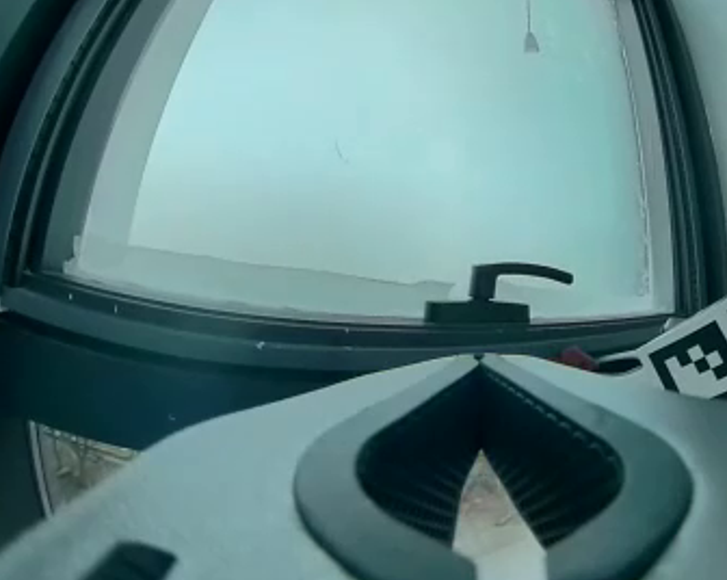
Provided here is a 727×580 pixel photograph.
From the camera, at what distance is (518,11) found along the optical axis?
0.357 m

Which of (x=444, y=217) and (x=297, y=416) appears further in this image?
(x=444, y=217)

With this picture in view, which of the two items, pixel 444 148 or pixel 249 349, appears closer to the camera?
pixel 249 349

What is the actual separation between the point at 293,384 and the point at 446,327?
0.136 metres

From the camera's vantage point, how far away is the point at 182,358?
221 mm

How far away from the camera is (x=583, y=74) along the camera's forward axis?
1.283ft

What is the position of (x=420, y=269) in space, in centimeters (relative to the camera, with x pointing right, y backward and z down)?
(5.8, -34.0, -2.0)

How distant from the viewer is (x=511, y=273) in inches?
12.77

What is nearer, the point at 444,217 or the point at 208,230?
the point at 208,230

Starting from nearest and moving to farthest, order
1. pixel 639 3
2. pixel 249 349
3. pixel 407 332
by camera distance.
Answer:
pixel 249 349, pixel 407 332, pixel 639 3

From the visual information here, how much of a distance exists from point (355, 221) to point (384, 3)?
11.31 inches

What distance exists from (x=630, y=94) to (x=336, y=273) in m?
0.661

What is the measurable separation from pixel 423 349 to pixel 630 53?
2.429 feet

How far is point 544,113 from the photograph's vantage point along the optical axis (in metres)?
0.372

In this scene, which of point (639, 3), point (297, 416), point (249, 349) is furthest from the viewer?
point (639, 3)

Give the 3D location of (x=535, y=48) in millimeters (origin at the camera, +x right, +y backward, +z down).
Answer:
(188, -274, -279)

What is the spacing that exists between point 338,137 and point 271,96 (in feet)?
0.266

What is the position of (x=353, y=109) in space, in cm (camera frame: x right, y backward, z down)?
(-1.9, -31.9, -18.8)

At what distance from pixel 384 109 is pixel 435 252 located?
16.9 centimetres

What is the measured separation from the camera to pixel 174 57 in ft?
0.909

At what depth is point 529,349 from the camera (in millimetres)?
286

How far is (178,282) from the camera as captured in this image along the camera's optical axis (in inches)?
11.69

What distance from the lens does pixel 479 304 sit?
31.4cm
